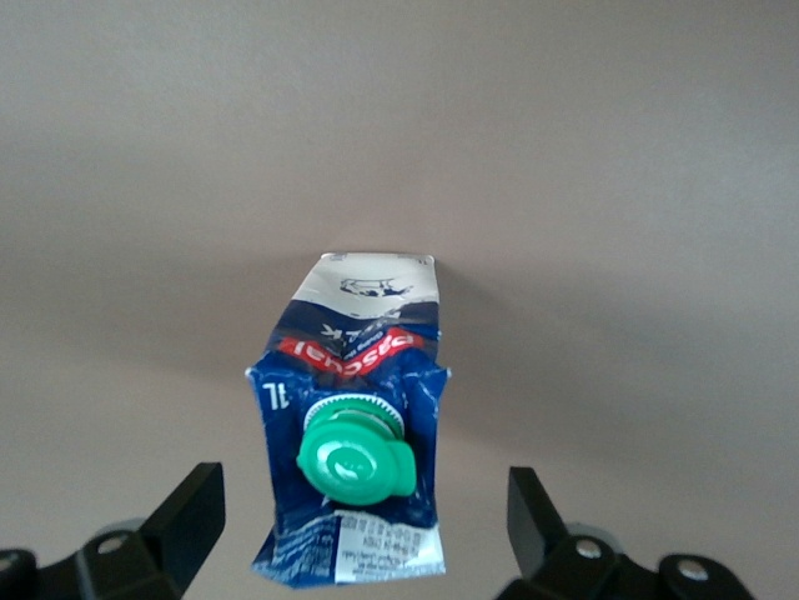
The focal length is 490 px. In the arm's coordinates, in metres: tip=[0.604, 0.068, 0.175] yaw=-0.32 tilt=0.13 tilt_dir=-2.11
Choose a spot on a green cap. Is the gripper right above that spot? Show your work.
Green cap: pixel (356, 460)
Going straight down, the gripper lands at: (370, 477)
Gap right in the picture ≈ -0.002 m
Gap up in the picture ≈ 0.021 m
Picture right, in the arm's axes = (cos(yaw), sin(yaw)) = (cos(-0.32), sin(-0.32)) = (0.949, -0.315)
Picture up, in the arm's axes = (-sin(yaw), cos(yaw)) = (0.315, 0.949)
Move = gap right × picture right + gap up × picture up = -0.002 × (0.949, -0.315) + 0.021 × (0.315, 0.949) = (0.005, 0.021) m
Target = tip + move = (0.604, 0.068) + (0.005, 0.021) = (0.609, 0.089) m
Length of the move = √(0.005² + 0.021²) = 0.022 m
Lined up (within 0.02 m)? 0.022 ≥ 0.02, so no
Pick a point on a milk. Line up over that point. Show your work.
Milk: pixel (356, 413)
Going straight down, the gripper lands at: (370, 477)
Gap right in the picture ≈ -0.002 m
Gap up in the picture ≈ 0.033 m
Picture right, in the arm's axes = (cos(yaw), sin(yaw)) = (cos(-0.32), sin(-0.32)) = (0.949, -0.315)
Picture up, in the arm's axes = (-sin(yaw), cos(yaw)) = (0.315, 0.949)
Move = gap right × picture right + gap up × picture up = -0.002 × (0.949, -0.315) + 0.033 × (0.315, 0.949) = (0.008, 0.032) m
Target = tip + move = (0.604, 0.068) + (0.008, 0.032) = (0.612, 0.100) m
Length of the move = √(0.008² + 0.032²) = 0.033 m
Already lined up (within 0.02 m)? 0.033 ≥ 0.02, so no
